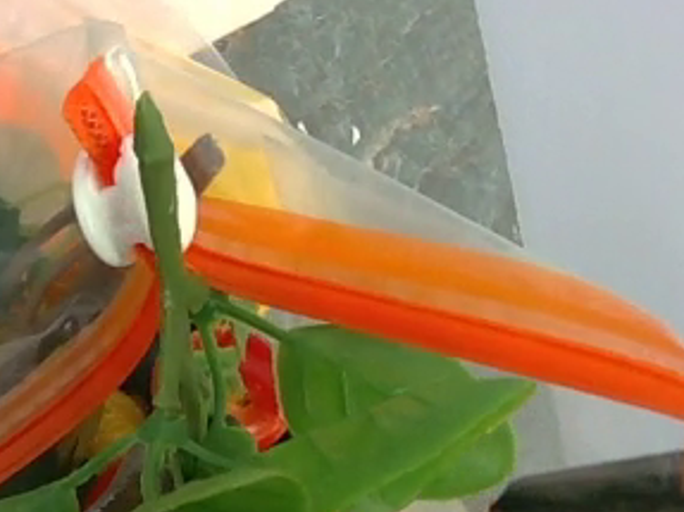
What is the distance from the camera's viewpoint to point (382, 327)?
10.6 centimetres

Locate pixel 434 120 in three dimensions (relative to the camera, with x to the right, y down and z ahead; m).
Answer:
(0.053, -0.079, 0.566)

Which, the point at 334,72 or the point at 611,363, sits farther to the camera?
the point at 334,72

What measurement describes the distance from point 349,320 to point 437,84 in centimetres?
48.6

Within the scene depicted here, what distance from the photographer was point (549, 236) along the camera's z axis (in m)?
0.666

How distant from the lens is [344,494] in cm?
9.9

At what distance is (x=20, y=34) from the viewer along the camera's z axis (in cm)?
30.7

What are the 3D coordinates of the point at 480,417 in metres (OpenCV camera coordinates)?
(0.015, 0.018, 0.107)

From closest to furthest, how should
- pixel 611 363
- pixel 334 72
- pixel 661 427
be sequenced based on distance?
pixel 611 363, pixel 334 72, pixel 661 427

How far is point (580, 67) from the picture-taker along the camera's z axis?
0.646 metres

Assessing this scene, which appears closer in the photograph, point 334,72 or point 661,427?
point 334,72

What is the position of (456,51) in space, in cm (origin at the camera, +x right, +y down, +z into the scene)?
(6.9, -12.8, 60.8)

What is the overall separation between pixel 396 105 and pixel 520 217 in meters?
0.179

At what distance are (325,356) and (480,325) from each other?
0.022 metres

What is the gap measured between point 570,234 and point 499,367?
571 millimetres

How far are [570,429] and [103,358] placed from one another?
1.944ft

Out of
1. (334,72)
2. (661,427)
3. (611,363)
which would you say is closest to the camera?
(611,363)

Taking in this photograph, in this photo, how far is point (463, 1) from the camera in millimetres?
631

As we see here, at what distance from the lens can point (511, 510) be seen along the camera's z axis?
4.57 inches

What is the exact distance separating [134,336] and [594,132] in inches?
22.47

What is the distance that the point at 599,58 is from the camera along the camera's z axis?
25.17 inches

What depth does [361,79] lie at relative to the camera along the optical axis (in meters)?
0.504
